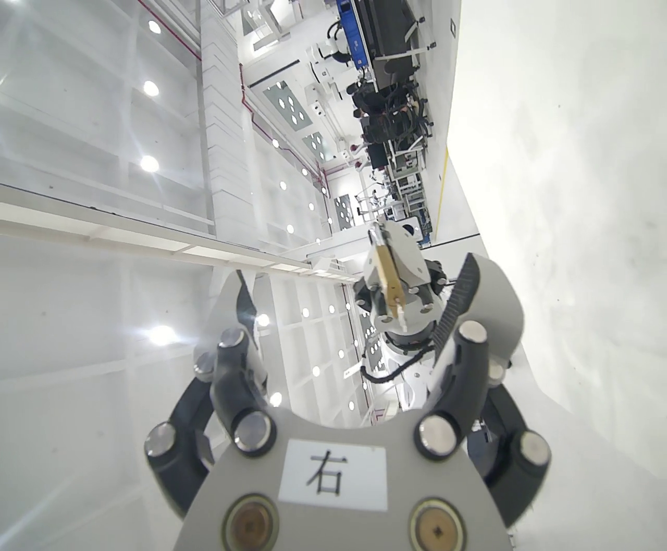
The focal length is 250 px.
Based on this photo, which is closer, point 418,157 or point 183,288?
point 183,288

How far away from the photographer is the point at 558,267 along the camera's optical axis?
295 millimetres

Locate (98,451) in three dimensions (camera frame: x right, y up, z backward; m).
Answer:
(-2.189, -1.761, -2.064)

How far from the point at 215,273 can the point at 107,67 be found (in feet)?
8.948

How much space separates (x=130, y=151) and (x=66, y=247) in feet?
4.265

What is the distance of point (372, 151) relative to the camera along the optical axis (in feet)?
14.316

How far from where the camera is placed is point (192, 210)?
11.061ft

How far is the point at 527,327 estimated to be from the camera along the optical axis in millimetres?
460

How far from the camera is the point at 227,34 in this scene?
407.9 cm

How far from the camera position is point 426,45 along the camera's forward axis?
2.838 meters

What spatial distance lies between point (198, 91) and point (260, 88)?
1.552 metres

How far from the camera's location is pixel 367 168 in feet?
19.742

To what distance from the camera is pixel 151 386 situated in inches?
102.18

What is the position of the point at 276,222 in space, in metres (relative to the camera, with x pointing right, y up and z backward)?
(-1.151, 0.817, -5.044)

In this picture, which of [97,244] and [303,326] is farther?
[303,326]

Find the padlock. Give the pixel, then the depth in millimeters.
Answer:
(388, 274), 179 millimeters

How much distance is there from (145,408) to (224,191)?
9.402ft
